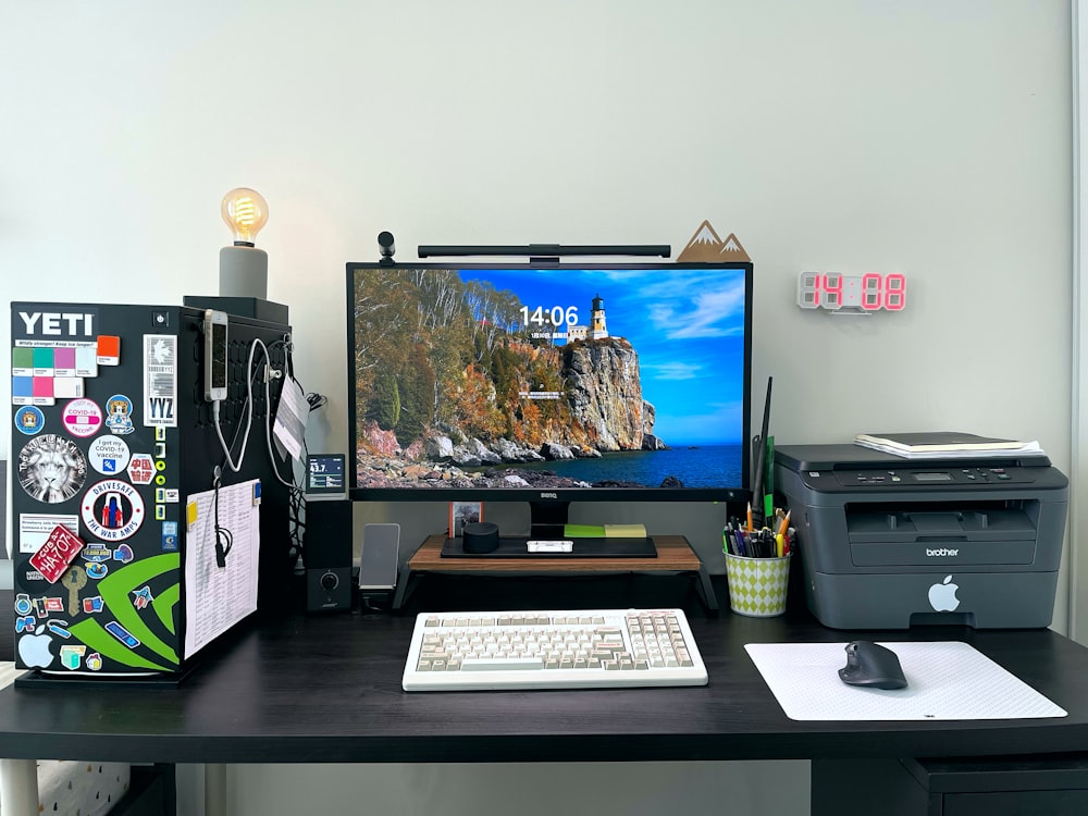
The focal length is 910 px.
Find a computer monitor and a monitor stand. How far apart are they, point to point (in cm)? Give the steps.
Computer monitor: pixel (549, 382), depth ≈ 153.2 cm
Monitor stand: pixel (554, 567), depth ≈ 148.3 cm
Offset in the image plane ≈ 30.2 cm
Depth offset = 153.2 - 148.3 = 4.9 cm
Total distance = sqrt(offset in the image plane^2 + depth offset^2) = sqrt(30.2^2 + 4.9^2) = 30.6 cm
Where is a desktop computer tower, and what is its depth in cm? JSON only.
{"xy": [140, 484], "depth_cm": 118.8}
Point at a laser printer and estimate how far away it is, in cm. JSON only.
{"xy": [925, 535], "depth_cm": 137.8}
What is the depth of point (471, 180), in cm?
169.8
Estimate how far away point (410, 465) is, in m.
1.541
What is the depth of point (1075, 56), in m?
1.695
